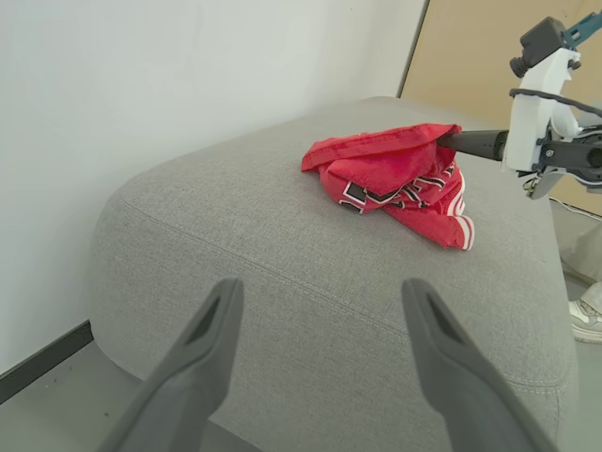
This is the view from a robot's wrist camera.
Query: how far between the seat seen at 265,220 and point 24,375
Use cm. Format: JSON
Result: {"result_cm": 45}
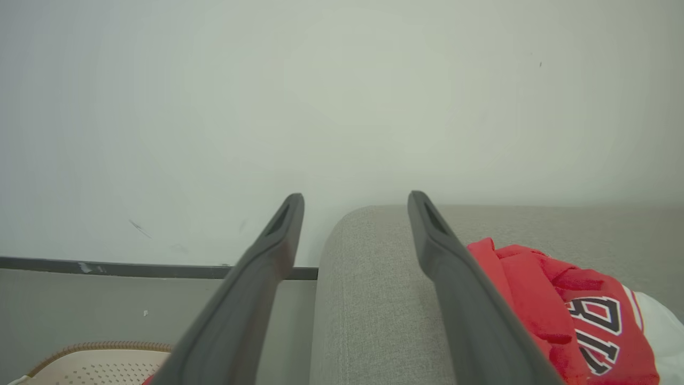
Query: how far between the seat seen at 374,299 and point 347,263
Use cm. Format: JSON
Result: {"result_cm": 7}
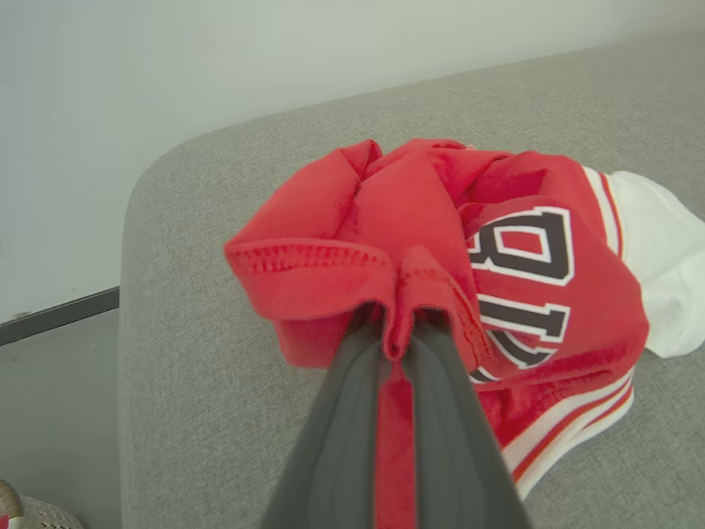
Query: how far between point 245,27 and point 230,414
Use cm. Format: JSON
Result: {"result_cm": 37}
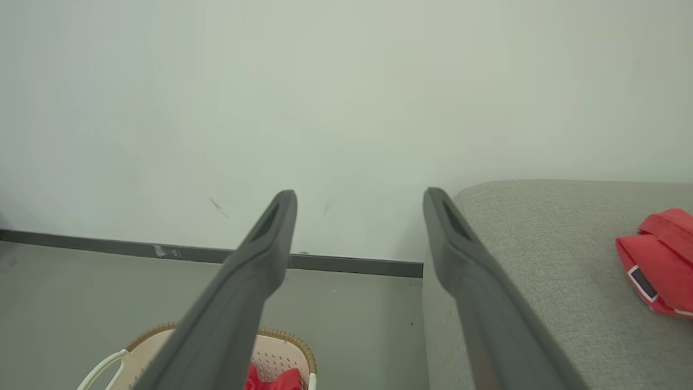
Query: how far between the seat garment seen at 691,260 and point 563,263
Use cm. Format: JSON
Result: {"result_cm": 10}
